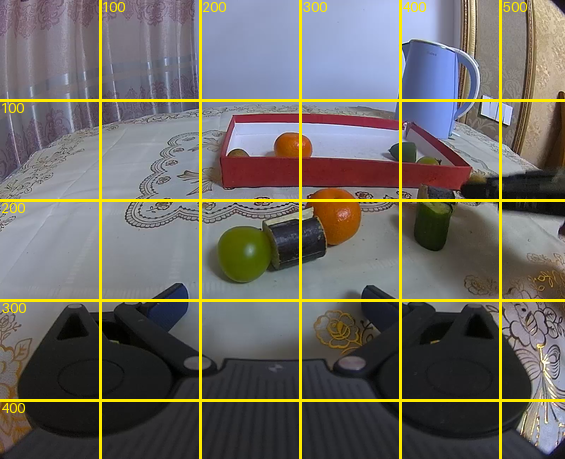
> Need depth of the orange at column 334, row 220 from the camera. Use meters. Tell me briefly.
Around 0.177 metres.
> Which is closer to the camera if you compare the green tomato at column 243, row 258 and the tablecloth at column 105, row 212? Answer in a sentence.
Pretty sure it's the green tomato.
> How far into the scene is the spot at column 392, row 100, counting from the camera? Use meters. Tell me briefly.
Close to 1.012 metres.
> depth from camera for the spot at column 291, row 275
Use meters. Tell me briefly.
0.167 metres.
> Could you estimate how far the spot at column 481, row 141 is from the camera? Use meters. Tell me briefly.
0.563 metres or so.
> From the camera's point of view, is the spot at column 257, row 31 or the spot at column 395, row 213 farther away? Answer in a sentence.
The spot at column 257, row 31 is further away.
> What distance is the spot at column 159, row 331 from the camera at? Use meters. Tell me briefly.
0.073 metres, roughly.
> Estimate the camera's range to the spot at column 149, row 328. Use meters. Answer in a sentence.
The spot at column 149, row 328 sits about 0.074 metres away.
